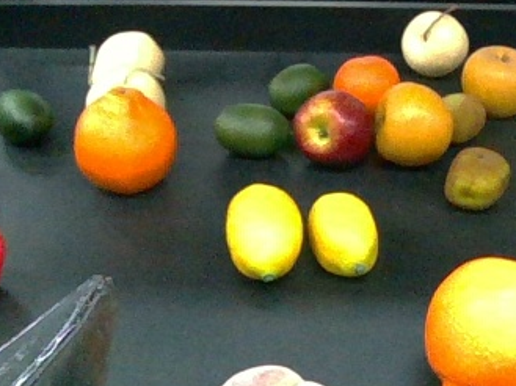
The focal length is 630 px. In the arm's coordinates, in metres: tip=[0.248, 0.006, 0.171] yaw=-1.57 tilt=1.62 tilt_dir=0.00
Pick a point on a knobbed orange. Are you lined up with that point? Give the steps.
Knobbed orange: at (502, 336)
Going straight down, the gripper lands: below the picture
Offset right in the picture ≈ 0.098 m
Offset up in the picture ≈ 0.200 m
Picture right, in the arm's axes = (cos(yaw), sin(yaw)) = (cos(-1.57), sin(-1.57)) = (0.001, -1.000)
Picture up, in the arm's axes = (-sin(yaw), cos(yaw)) = (1.000, 0.001)
Move = offset right × picture right + offset up × picture up = 0.098 × (0.001, -1.000) + 0.200 × (1.000, 0.001) = (0.200, -0.098) m
New position = tip + move = (0.248, 0.006) + (0.200, -0.098) = (0.448, -0.092) m
Length of the move = √(0.200² + (-0.098)²) = 0.223 m
Lined up (within 0.02 m)? 0.223 ≥ 0.02, so no
